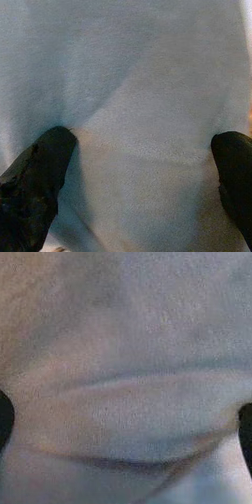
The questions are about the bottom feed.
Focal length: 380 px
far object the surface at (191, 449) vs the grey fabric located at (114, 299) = surface at (191, 449)
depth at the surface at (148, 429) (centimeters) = 11
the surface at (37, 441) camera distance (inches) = 4
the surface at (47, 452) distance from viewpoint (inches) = 4
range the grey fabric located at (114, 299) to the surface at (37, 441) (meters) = 0.04
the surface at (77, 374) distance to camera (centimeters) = 10
